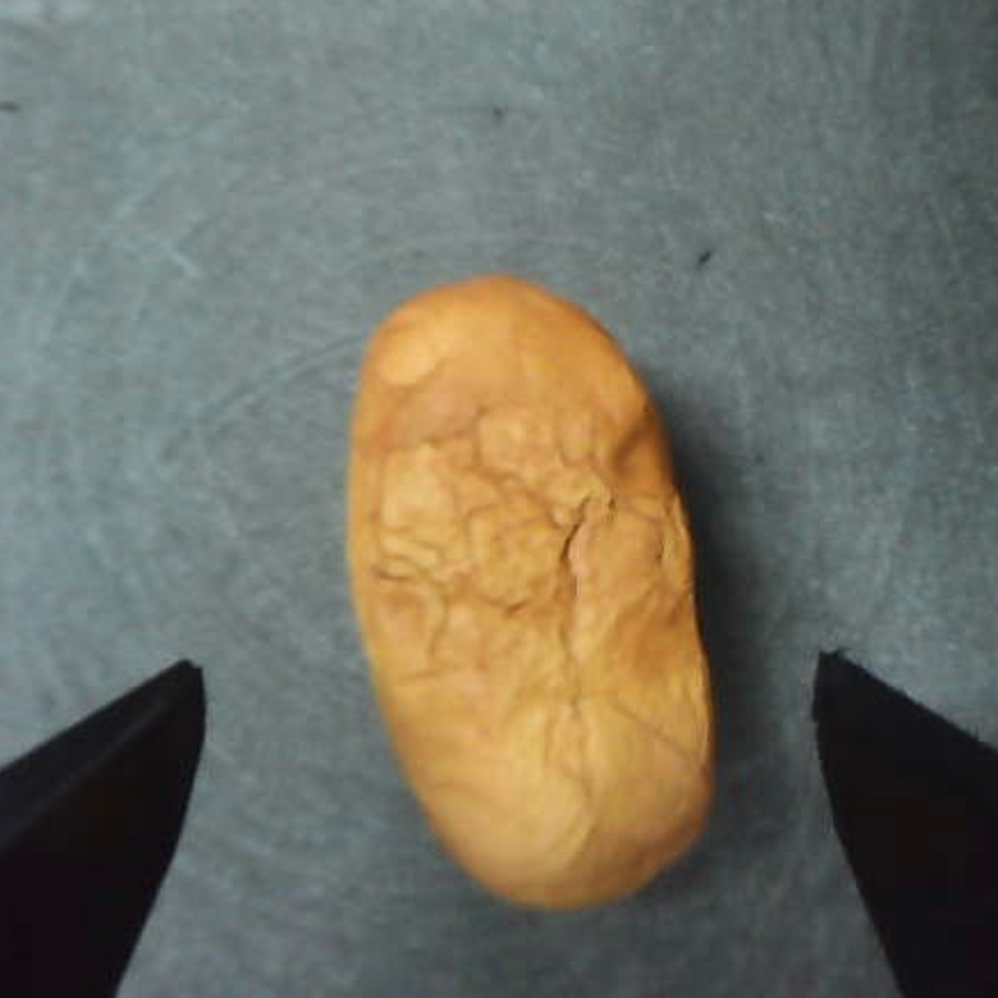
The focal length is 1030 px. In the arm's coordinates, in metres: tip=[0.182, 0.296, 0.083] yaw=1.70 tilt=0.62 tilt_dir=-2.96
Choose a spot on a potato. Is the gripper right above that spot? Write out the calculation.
Potato: at (523, 589)
Spot straight below the gripper: (519, 695)
Error right in the picture ≈ 0.000 m
Error up in the picture ≈ 0.014 m
Picture right, in the arm's axes = (cos(yaw), sin(yaw)) = (cos(1.70), sin(1.70)) = (-0.129, 0.992)
Picture up, in the arm's axes = (-sin(yaw), cos(yaw)) = (-0.992, -0.129)
Move = error right × picture right + error up × picture up = 0.000 × (-0.129, 0.992) + 0.014 × (-0.992, -0.129) = (-0.014, -0.002) m
New position = tip + move = (0.182, 0.296) + (-0.014, -0.002) = (0.168, 0.294) m
Length of the move = √((-0.014)² + (-0.002)²) = 0.014 m
Lined up (within 0.02 m)? 0.014 < 0.02, so yes
